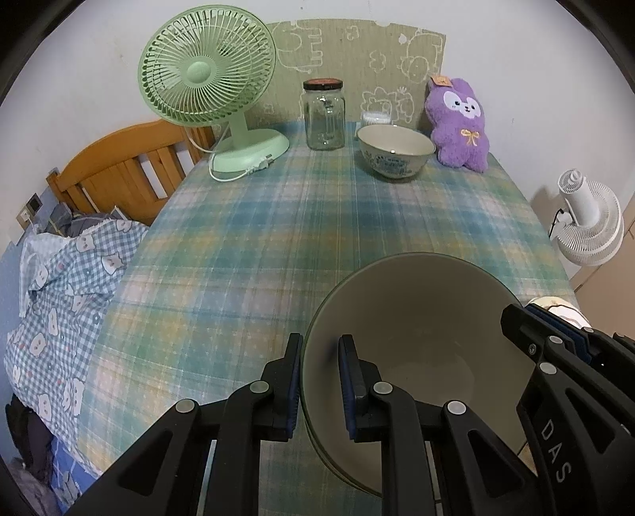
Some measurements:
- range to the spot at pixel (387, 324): 0.13 m.
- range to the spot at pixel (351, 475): 0.06 m.
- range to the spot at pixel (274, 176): 0.39 m.
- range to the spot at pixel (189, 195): 0.38 m.
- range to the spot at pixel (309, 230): 0.31 m.
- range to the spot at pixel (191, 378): 0.21 m.
